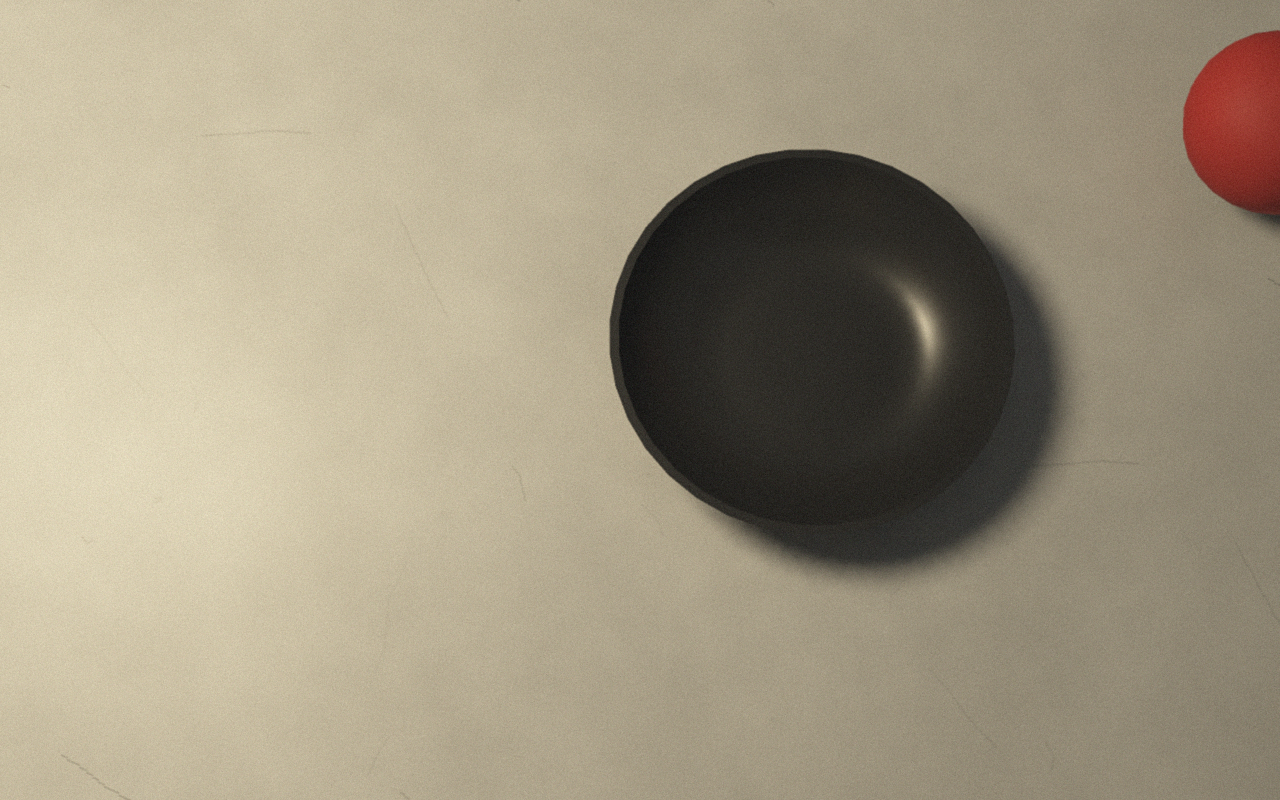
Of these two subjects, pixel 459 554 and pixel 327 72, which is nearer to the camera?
pixel 459 554

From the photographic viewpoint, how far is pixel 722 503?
656 millimetres

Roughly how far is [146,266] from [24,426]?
6.7 cm

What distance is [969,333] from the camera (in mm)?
684

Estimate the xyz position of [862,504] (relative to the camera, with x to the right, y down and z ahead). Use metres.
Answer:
(0.070, 0.033, 0.665)

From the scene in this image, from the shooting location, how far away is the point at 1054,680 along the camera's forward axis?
0.667 meters

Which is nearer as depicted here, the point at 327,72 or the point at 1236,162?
the point at 1236,162

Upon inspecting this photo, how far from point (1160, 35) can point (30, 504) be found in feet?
1.357

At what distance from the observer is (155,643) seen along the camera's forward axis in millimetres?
670

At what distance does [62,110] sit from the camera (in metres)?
0.722

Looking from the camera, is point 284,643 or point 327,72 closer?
point 284,643

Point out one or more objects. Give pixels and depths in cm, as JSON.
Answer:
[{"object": "bowl", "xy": [811, 341], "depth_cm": 69.4}]

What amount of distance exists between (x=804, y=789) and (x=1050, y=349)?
6.59 inches

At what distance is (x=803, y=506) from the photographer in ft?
2.189

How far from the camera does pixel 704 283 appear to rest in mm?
697

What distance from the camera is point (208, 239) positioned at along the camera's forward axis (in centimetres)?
70.9

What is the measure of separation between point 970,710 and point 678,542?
10.7 cm

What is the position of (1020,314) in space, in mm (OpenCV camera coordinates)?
(127, -28, 701)
